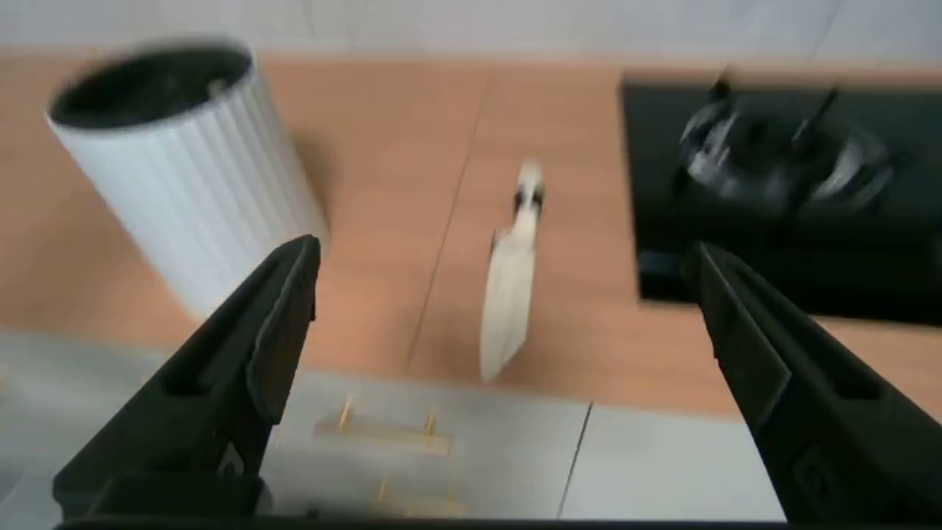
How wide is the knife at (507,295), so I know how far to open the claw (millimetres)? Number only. 44
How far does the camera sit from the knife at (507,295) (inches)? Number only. 17.4
